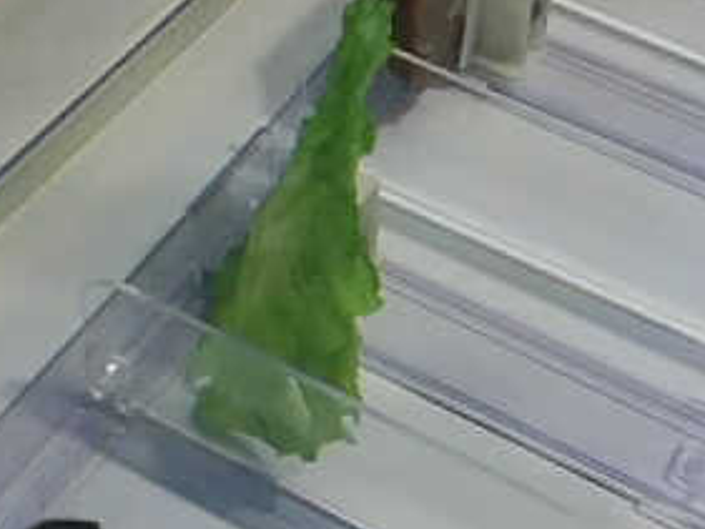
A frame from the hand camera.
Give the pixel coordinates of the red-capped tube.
I don't see a red-capped tube.
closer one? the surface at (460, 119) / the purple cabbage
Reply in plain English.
I don't see the purple cabbage anywhere in the frame.
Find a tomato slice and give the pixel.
This photo doesn't show any tomato slice.
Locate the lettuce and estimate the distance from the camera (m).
(299, 264), 0.28 m
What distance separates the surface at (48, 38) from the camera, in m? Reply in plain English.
Close to 0.41 m.
